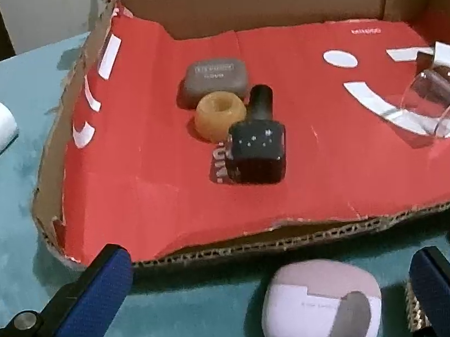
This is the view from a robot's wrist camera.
Operator: Is the lilac earbud case near [321, 310] less or more of a hazard to an arm working on the left side of the view than to one on the right?
Robot: less
Operator: If the camera swivels sideways, in which direction, left or right, does the lilac earbud case near [321, 310] get centred before it is lost?
Robot: right
